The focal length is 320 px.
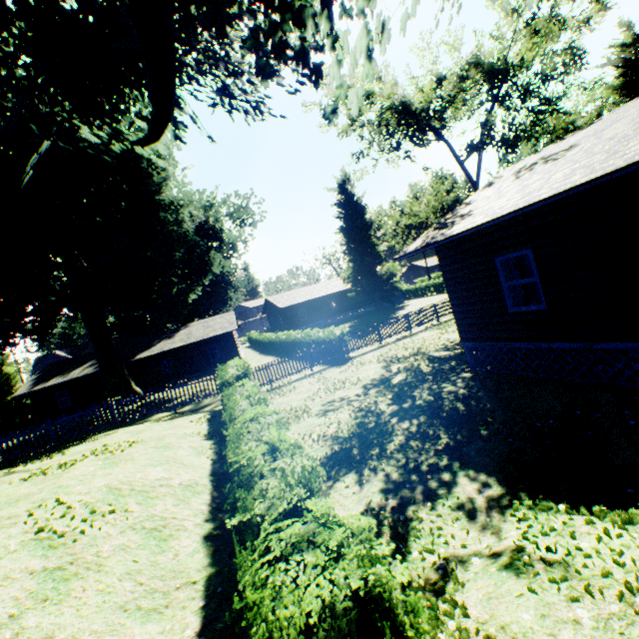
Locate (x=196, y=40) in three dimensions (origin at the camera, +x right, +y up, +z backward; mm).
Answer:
(-2186, 4947, -5664)

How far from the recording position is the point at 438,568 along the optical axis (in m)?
4.18

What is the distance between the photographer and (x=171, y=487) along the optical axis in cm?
745

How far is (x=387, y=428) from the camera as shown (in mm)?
8531

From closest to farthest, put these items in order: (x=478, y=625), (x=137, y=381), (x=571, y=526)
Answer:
(x=478, y=625) < (x=571, y=526) < (x=137, y=381)

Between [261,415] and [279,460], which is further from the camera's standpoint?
[261,415]

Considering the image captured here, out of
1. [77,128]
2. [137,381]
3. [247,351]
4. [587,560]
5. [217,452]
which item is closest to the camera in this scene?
[587,560]

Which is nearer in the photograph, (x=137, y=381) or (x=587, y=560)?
(x=587, y=560)

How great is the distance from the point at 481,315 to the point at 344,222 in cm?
3729

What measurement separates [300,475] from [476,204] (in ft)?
32.3

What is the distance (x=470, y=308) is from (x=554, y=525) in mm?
7152

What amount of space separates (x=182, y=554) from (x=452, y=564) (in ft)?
14.9

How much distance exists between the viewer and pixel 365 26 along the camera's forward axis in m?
6.98

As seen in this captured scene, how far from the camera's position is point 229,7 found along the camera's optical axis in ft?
15.3

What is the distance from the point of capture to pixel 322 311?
46750mm

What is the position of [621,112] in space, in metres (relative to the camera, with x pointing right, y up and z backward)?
(8.40, 5.76, -8.88)

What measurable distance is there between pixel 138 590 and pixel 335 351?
50.3 ft

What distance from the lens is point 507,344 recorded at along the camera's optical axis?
928 centimetres

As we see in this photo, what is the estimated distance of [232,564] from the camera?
536 cm

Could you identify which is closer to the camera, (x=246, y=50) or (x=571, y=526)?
(x=571, y=526)

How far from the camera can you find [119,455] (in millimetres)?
9086

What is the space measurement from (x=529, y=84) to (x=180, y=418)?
87.2ft

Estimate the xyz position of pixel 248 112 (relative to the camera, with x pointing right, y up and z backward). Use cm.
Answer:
(-148, 429, -662)
